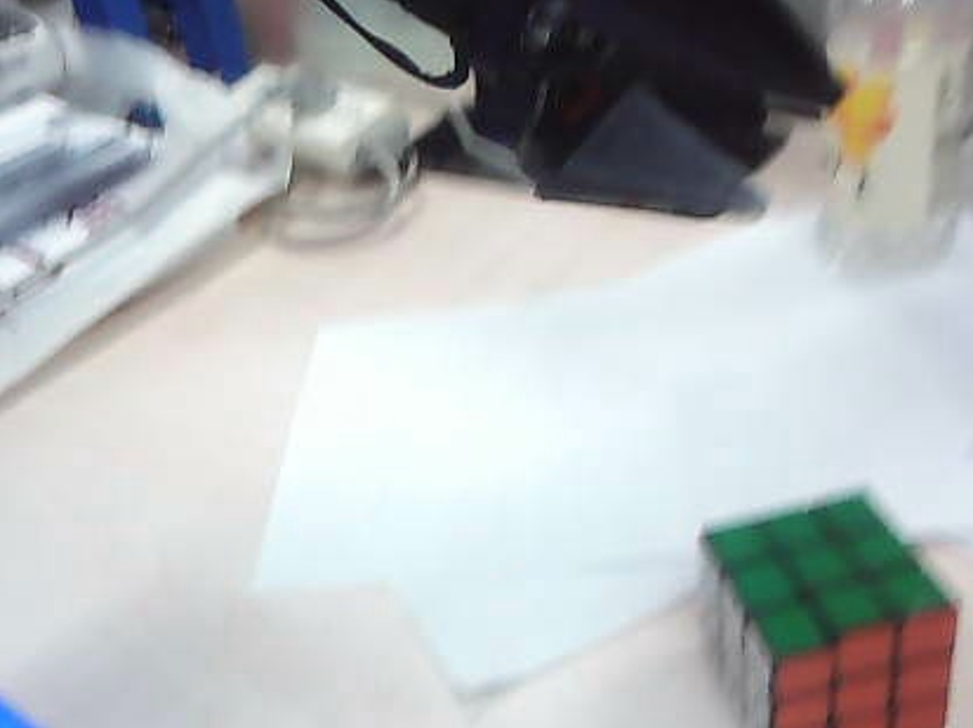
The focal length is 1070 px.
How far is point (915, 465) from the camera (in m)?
0.442
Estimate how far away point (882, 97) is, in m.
0.501
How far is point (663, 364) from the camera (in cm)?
53.3
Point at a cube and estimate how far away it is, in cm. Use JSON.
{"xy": [832, 627], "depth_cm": 32.1}
